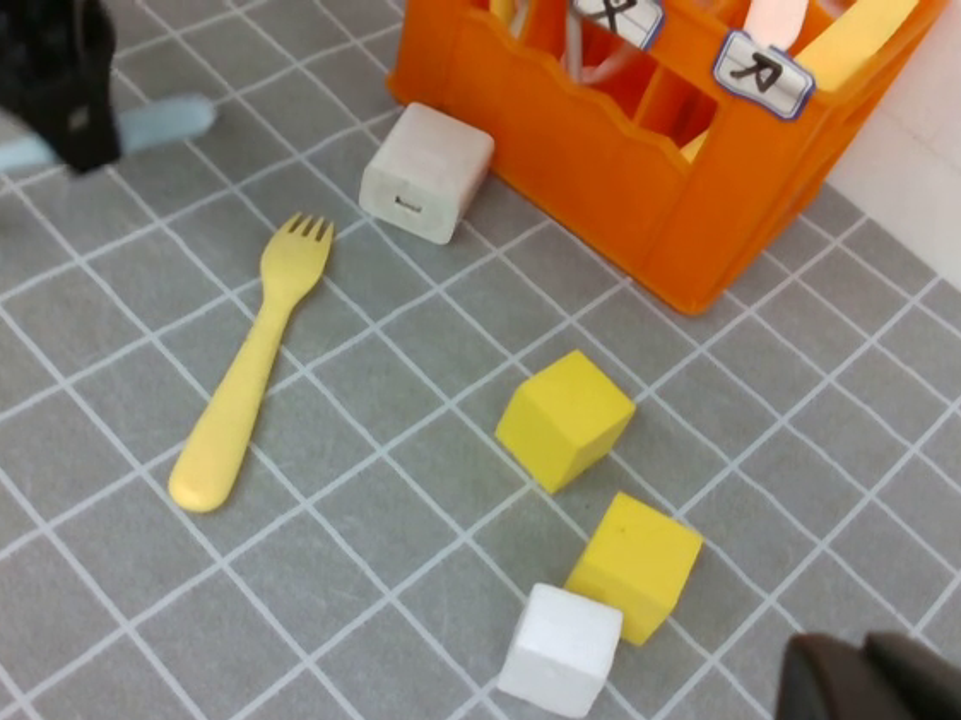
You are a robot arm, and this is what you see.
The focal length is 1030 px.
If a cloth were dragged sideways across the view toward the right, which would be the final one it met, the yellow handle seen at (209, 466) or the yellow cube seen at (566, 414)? The yellow cube
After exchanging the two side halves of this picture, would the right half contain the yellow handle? Yes
